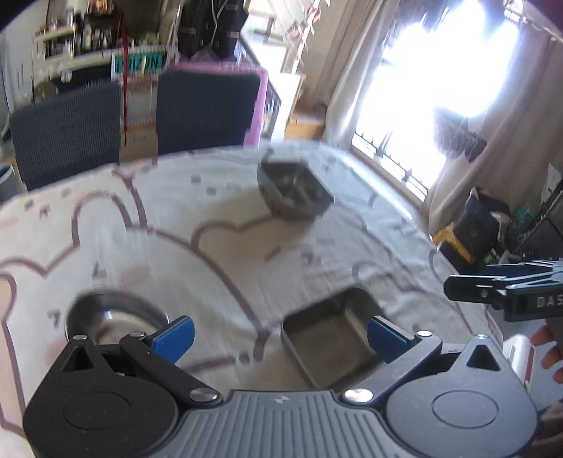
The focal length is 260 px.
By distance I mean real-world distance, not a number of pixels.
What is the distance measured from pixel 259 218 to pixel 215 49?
170.2 cm

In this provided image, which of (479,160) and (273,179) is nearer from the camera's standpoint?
(273,179)

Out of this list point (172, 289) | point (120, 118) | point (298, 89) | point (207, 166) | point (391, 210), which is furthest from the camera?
point (298, 89)

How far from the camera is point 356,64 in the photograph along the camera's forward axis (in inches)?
82.38

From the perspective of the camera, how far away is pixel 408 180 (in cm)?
241.9

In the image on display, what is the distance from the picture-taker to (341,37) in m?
2.107

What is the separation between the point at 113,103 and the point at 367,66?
2.519 metres

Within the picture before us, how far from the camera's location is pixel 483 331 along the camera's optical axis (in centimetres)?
40.3

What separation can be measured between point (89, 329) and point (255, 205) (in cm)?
33.1

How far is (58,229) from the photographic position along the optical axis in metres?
0.306

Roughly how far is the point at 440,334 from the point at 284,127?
8.117 ft

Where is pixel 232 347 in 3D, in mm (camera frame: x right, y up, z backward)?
(-54, -101, -283)

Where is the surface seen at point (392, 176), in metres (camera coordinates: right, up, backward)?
(1.152, 0.838, -2.460)

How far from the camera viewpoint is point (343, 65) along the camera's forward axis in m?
2.256

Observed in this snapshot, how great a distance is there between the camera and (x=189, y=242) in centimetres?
36.4

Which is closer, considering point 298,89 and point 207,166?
point 207,166

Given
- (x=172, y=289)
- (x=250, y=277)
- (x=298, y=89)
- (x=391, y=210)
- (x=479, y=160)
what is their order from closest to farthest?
(x=172, y=289) → (x=250, y=277) → (x=391, y=210) → (x=479, y=160) → (x=298, y=89)

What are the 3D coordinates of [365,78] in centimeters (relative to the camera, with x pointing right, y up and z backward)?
(88.7, 188.4, -218.9)

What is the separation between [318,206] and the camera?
1.431 feet

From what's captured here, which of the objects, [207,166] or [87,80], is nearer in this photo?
[207,166]

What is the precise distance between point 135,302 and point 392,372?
0.842ft

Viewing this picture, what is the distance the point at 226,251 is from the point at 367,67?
2780 millimetres

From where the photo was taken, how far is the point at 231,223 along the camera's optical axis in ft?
1.343
